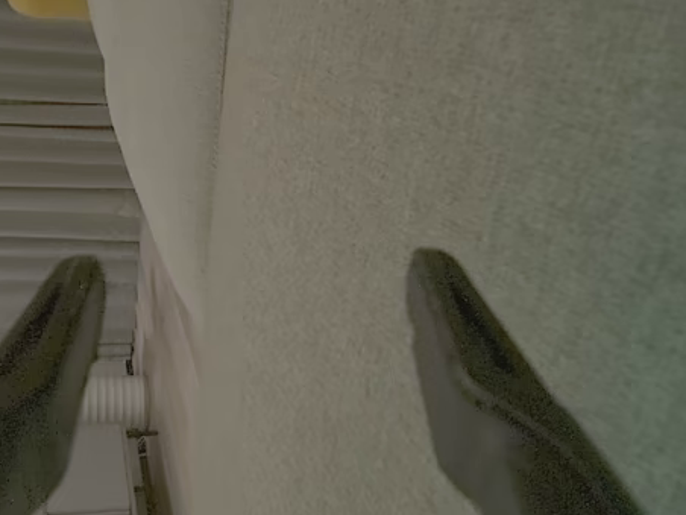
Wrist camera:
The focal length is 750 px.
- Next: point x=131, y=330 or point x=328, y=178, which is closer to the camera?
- Point x=328, y=178
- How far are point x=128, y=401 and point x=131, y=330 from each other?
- 0.754 meters
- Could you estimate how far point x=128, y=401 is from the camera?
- 3.500 meters
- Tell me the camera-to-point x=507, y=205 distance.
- 0.152 meters
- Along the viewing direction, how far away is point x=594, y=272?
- 0.133 meters
